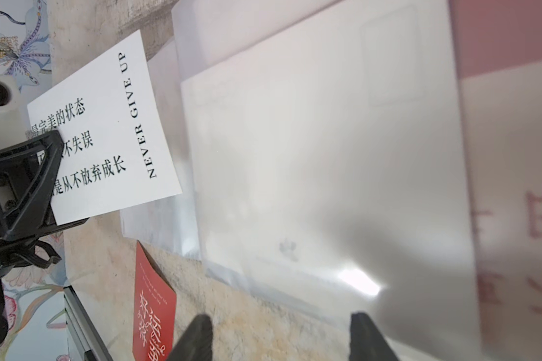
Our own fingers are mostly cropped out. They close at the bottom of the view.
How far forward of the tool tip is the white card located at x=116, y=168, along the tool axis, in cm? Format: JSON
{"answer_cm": 12}
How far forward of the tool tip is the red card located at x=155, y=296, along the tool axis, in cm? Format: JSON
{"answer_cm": 16}
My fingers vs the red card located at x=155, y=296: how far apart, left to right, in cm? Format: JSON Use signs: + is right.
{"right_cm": -12}
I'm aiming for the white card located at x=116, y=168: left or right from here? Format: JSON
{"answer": "left"}
